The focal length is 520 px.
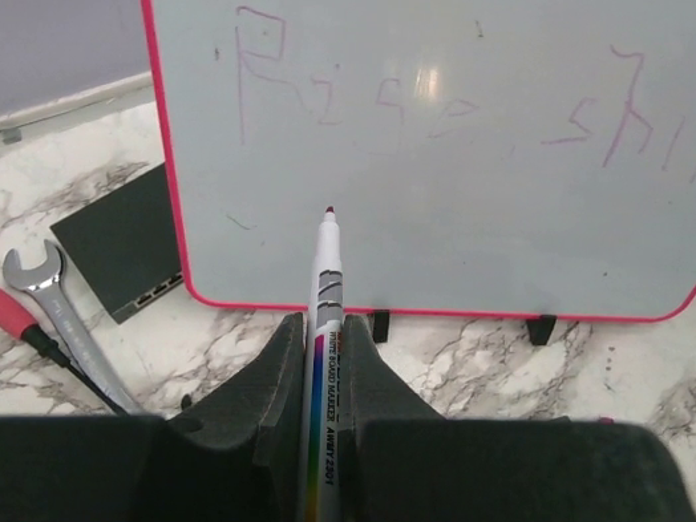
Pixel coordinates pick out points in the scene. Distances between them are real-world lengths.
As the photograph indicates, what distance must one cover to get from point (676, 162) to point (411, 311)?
0.219 metres

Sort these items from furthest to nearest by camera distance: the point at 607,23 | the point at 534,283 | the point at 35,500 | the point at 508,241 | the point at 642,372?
1. the point at 642,372
2. the point at 534,283
3. the point at 508,241
4. the point at 607,23
5. the point at 35,500

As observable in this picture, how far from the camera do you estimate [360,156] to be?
338 millimetres

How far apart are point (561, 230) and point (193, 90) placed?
0.891ft

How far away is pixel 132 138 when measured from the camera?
512mm

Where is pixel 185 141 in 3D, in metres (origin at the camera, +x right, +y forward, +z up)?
(-0.102, 0.327, 0.075)

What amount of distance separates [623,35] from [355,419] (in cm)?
30.7

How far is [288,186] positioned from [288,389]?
0.884 feet

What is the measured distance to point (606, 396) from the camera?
44.1cm

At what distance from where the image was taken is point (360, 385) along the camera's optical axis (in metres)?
0.093

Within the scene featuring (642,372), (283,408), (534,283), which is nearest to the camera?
(283,408)

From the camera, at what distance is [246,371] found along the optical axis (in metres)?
0.101

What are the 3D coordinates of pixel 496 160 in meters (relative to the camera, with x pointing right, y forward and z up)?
(0.098, 0.343, 0.067)

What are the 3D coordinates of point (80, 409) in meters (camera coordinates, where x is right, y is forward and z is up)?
(-0.206, 0.397, -0.114)

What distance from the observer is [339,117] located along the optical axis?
1.050 feet

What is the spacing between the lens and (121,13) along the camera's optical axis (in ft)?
1.622

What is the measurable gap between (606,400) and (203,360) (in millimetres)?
340

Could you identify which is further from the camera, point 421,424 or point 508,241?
point 508,241

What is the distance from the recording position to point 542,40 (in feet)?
0.963

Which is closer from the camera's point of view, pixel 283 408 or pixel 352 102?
pixel 283 408

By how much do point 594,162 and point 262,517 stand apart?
349mm

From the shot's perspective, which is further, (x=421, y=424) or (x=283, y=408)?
(x=283, y=408)

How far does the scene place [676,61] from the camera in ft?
0.997
